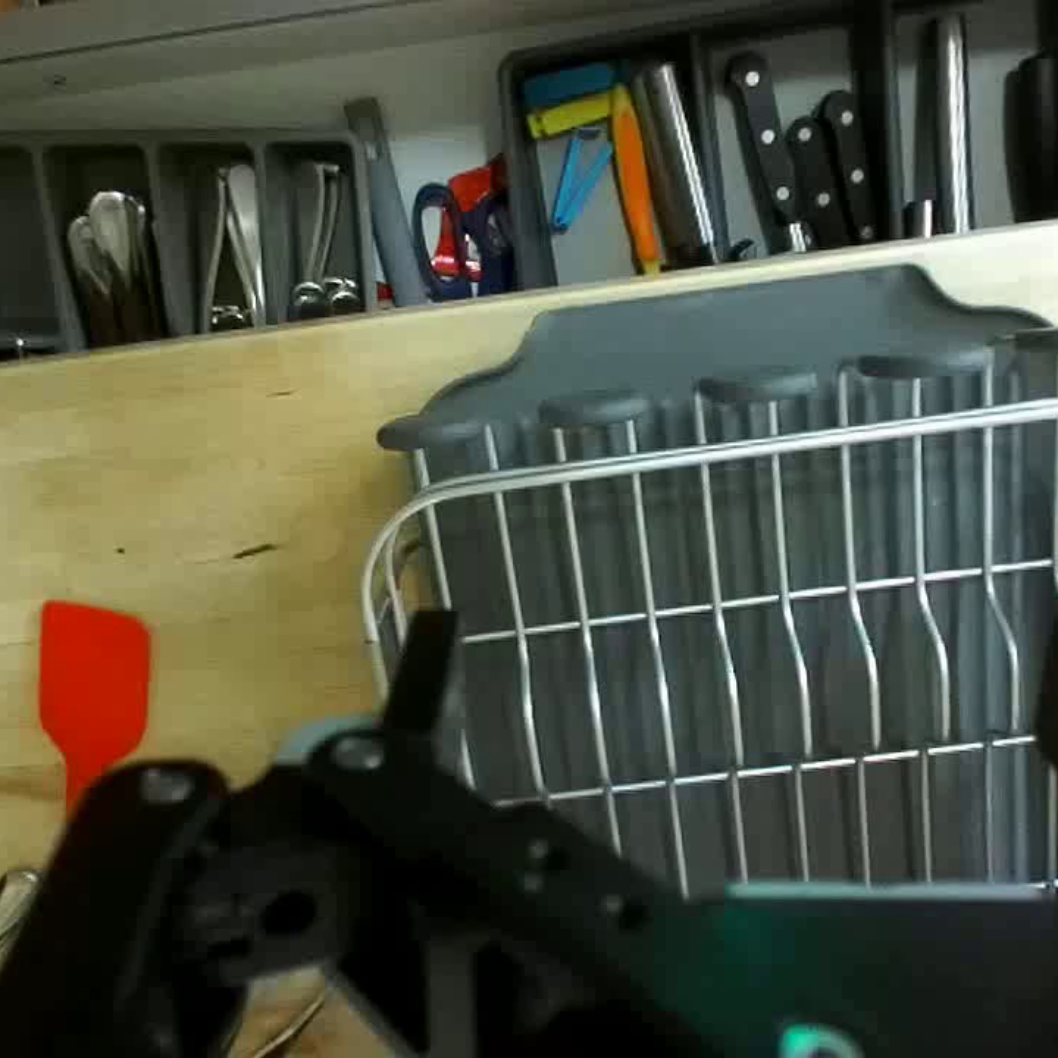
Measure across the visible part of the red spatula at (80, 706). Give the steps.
Real size ≈ 5.6 cm
Endpoints: (38, 706), (146, 708)
Size in the image = √((146 − 38)² + (708 − 706)²) = 108 px
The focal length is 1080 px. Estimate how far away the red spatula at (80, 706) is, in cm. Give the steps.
Distance = focal length × real size ÷ size in the image = 1080 × 5.6 ÷ 108 = 56.0 cm
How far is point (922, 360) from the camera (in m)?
0.42
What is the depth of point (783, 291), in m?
0.48
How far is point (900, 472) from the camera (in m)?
0.47
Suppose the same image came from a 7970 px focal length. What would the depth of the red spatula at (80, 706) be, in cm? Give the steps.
Distance = focal length × real size ÷ size in the image = 7970 × 5.6 ÷ 108 = 413.3 cm
